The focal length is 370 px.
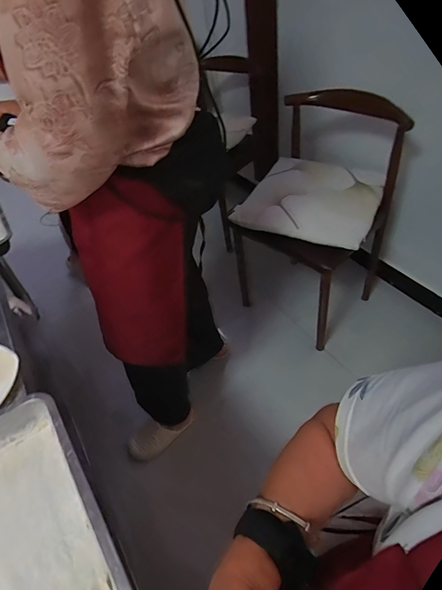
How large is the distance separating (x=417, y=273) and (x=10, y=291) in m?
1.443

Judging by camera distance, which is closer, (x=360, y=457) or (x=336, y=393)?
(x=360, y=457)

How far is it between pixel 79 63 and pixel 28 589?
587mm

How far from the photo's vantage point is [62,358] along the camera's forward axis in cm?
154.8

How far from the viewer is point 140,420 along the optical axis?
164.4 centimetres

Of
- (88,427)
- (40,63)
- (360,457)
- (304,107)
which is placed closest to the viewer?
(360,457)

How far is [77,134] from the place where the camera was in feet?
1.482

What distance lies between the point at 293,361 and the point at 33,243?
1.022m

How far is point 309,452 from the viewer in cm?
36.9

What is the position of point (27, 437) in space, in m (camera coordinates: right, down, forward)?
(-0.283, 0.208, 0.545)

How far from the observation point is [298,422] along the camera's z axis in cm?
135.5

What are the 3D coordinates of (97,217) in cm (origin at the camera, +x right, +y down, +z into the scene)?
(-21.2, -13.3, 64.1)

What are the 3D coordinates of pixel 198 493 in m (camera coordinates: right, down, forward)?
(-0.084, 0.754, 1.418)

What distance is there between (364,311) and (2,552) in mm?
1254

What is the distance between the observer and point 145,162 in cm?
55.9

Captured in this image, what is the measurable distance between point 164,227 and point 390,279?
1.072 metres

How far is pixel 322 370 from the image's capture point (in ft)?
4.152

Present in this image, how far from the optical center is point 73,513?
1.517 feet

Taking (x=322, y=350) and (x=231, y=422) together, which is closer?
(x=322, y=350)

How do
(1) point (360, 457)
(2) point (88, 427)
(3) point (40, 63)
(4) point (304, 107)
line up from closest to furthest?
(1) point (360, 457) → (3) point (40, 63) → (4) point (304, 107) → (2) point (88, 427)

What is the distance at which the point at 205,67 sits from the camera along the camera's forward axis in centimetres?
163.4

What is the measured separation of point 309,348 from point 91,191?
3.069 feet
